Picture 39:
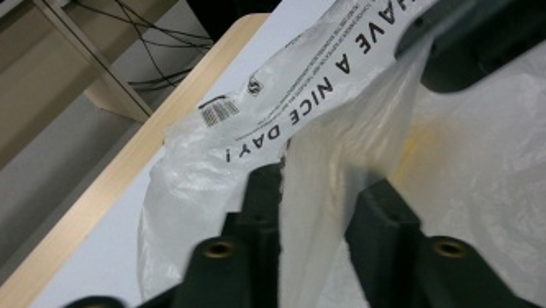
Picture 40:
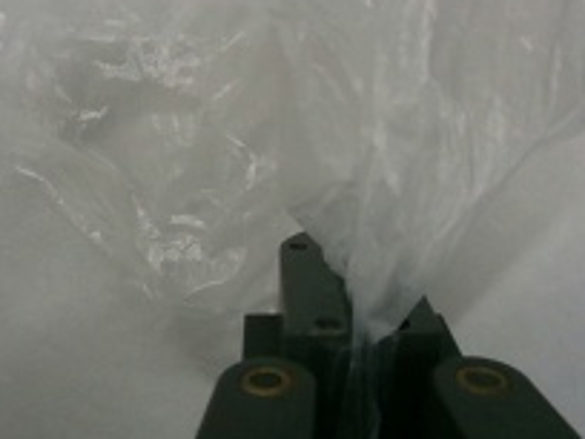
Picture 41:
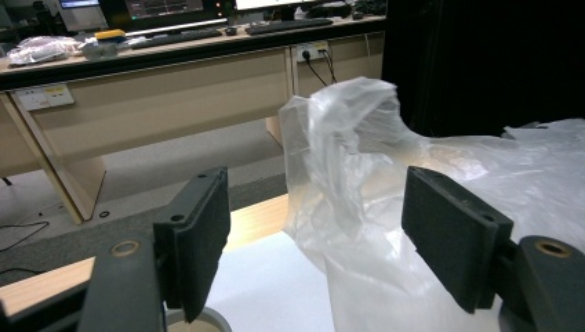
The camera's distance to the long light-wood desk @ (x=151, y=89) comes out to 53.4 inches.
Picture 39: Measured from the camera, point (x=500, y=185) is 9.0 inches away.
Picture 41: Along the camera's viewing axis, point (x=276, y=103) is 65.4 inches out.
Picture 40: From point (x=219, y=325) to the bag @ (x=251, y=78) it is 1.5 inches.
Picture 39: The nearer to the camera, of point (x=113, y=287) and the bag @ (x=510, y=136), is the bag @ (x=510, y=136).
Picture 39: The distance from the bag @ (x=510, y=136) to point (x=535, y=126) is 0.7 inches.
